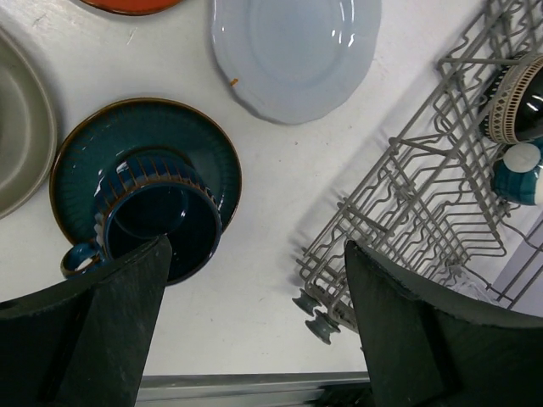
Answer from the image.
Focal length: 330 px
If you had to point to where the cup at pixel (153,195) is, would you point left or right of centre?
left
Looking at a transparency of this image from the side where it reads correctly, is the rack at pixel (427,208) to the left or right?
right
